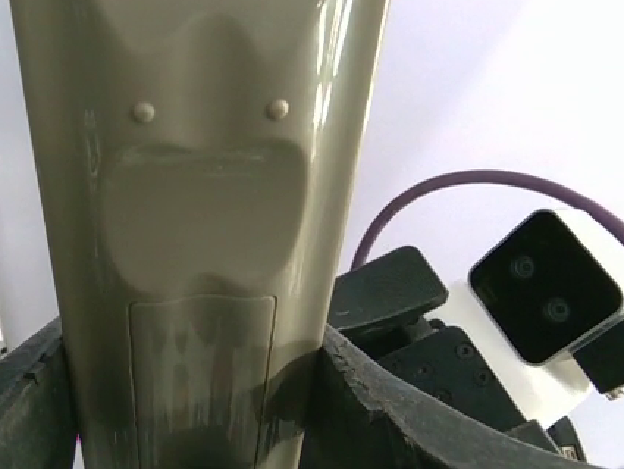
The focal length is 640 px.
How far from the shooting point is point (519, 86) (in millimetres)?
740

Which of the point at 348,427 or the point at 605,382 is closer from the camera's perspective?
the point at 348,427

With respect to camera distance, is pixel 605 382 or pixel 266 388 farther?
pixel 605 382

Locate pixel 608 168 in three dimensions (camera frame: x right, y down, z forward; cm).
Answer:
(31.7, -7.1, 75.5)

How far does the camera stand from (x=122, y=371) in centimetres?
10.8

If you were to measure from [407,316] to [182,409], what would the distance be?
0.348 ft

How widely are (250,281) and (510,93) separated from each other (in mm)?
694

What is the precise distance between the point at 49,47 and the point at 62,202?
0.023 metres

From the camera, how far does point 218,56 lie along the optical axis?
0.081m

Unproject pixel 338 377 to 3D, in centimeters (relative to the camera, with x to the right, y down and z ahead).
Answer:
(0.4, 2.4, 11.1)

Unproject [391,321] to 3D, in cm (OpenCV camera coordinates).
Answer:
(2.4, 2.7, 20.3)

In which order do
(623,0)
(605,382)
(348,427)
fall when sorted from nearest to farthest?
(348,427)
(605,382)
(623,0)

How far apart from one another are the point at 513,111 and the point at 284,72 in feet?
2.307

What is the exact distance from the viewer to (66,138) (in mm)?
84

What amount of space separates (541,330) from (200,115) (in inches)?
6.95

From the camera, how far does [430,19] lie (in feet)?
2.401

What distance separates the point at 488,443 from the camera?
82mm

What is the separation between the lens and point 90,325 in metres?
0.102

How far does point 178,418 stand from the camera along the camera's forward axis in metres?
0.116

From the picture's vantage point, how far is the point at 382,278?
0.209 m

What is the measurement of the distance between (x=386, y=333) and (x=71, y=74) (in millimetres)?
150

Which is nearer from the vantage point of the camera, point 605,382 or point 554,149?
point 605,382

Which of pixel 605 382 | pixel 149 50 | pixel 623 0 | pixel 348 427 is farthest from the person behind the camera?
pixel 623 0
